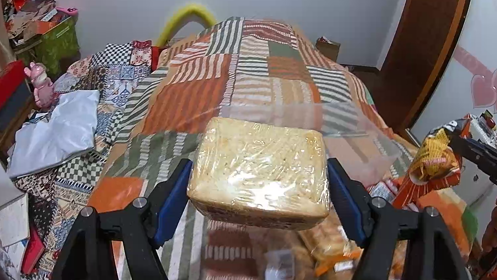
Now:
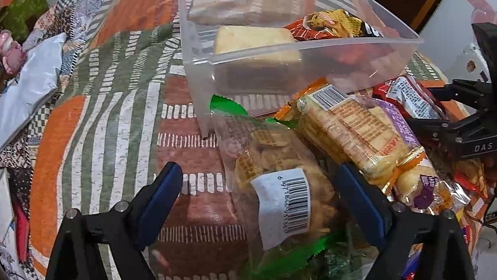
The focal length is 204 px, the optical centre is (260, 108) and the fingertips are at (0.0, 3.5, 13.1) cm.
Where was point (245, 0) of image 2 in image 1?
[269, 120]
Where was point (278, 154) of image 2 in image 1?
[282, 242]
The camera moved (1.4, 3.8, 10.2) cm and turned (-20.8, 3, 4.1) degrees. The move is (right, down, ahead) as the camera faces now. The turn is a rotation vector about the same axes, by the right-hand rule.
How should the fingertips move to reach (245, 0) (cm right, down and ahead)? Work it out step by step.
In image 1: (269, 120)
Lens distortion: too large to triangulate
Estimated depth: about 25.6 cm
Right of the camera: about -2.1 cm
Down from the camera: about -15.1 cm
From the fingertips = (right, down, depth) - fingertips = (-2.1, -15.1, 25.6) - (0.0, 3.5, 13.1) = (-2.1, -18.6, 12.5) cm
Between the fingers? no
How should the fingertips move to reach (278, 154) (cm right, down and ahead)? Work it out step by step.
In image 1: (282, 242)
Lens distortion: too large to triangulate
Estimated depth: about 11.4 cm
Right of the camera = (x - centre x) * depth / focal length = (278 - 260) * 11.4 / 204 = 1.0 cm
Down from the camera = (y - centre y) * depth / focal length = (154 - 108) * 11.4 / 204 = 2.6 cm
From the fingertips = (right, down, depth) - fingertips = (1.0, 2.6, 11.4) - (0.0, 3.5, 13.1) = (1.0, -0.9, -1.7) cm
Between the fingers? maybe
